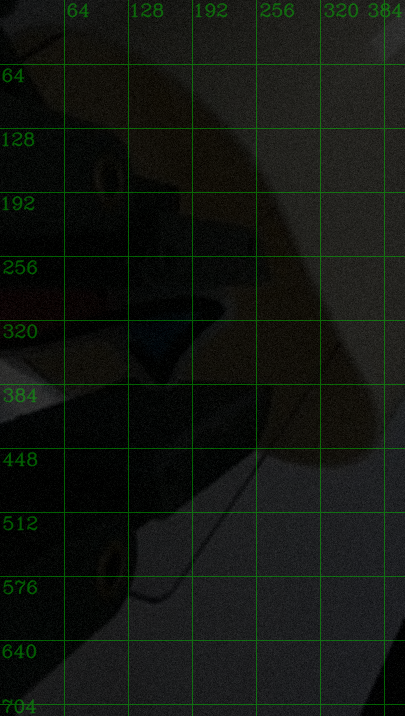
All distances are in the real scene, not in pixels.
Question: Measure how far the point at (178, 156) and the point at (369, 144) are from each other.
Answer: roughly 8.8 in

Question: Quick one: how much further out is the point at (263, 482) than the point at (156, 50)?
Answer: 13.5 in farther.

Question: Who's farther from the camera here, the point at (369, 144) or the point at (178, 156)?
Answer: I'd go with the point at (178, 156).

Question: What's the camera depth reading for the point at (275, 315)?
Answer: 9.2 in, roughly.

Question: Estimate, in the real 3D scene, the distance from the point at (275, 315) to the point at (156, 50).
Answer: It's about 5.4 in.

